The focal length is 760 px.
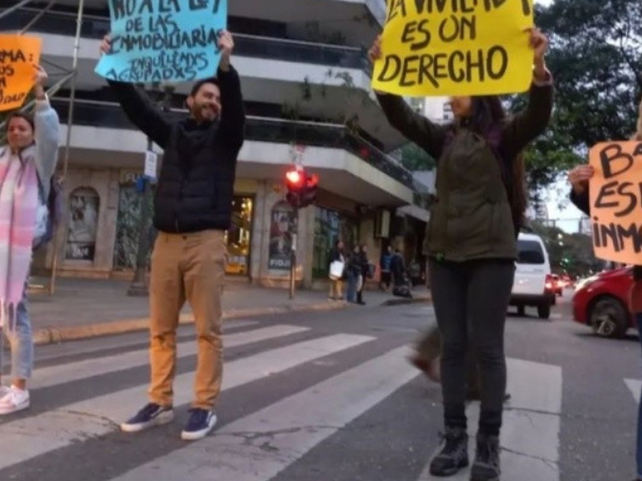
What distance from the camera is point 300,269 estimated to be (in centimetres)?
2727

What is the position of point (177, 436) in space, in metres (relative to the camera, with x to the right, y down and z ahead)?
(-0.74, 1.01, 3.95)

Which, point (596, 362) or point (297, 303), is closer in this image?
point (596, 362)

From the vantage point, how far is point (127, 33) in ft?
16.0

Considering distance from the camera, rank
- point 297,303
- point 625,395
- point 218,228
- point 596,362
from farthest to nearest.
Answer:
point 297,303, point 596,362, point 625,395, point 218,228

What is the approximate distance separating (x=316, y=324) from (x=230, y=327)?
1.60 metres

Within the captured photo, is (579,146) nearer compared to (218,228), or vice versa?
(218,228)

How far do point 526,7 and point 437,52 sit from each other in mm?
495

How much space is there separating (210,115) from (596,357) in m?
6.40

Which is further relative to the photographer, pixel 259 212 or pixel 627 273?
pixel 259 212

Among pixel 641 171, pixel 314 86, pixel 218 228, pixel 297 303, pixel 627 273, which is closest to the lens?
pixel 641 171

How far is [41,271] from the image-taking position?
2580 centimetres

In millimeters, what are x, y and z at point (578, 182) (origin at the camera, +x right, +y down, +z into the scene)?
(1185, -269, 3446)

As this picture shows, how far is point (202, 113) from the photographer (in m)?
4.21

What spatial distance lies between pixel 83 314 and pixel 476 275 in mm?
8406

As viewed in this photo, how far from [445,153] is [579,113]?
25778 mm

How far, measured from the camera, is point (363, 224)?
116 ft

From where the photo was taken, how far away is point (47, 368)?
19.9 feet

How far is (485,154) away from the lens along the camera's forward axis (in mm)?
3478

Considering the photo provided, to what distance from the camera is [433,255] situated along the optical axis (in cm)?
354

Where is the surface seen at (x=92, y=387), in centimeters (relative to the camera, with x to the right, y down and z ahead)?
(-155, 100, 522)

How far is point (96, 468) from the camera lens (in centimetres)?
340

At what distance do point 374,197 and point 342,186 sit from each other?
372 centimetres
